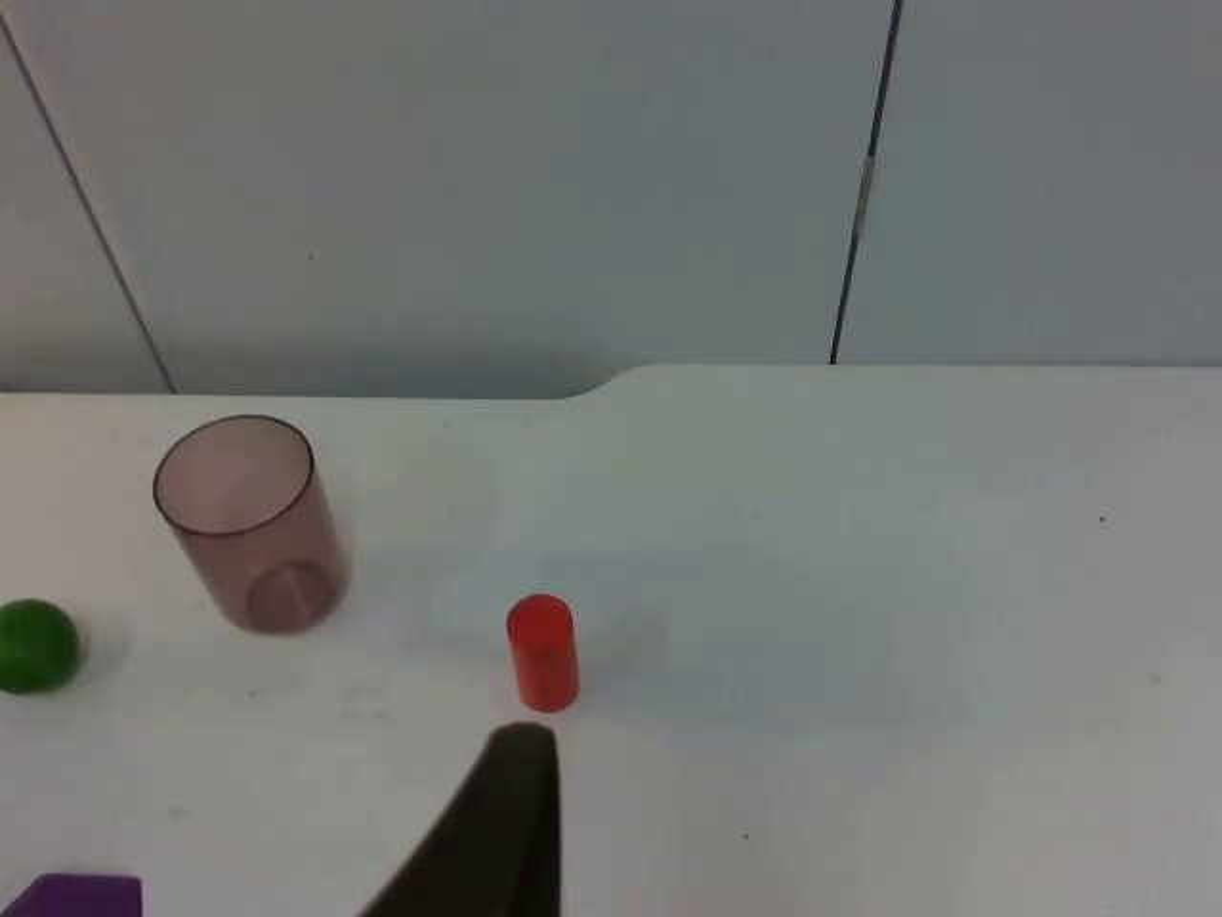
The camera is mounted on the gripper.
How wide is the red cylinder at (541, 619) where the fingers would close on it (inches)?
About 1in
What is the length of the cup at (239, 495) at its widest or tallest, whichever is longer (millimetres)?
About 109mm
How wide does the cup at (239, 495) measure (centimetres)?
About 7cm
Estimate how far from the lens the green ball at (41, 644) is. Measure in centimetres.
About 54cm
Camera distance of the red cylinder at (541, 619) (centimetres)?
About 51cm
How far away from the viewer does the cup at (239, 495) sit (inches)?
About 22in
